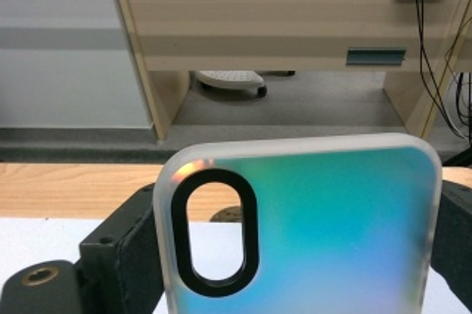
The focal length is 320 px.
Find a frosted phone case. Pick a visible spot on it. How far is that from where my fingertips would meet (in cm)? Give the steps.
Where the fingertips would meet: pixel (298, 195), depth ≈ 11.2 cm
Frosted phone case: pixel (320, 297), depth ≈ 8.5 cm
Forward = object depth − fingertip depth = 8.5 − 11.2 = -2.7 cm
Right of the fingertips ≈ 0.4 cm
Down from the fingertips ≈ 2.5 cm
Straight-line distance = √(forward² + right² + down²) = √((-2.7)² + 0.4² + 2.5²) = 3.7 cm
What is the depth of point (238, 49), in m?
1.204
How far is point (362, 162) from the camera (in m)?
0.074
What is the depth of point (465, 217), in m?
0.080
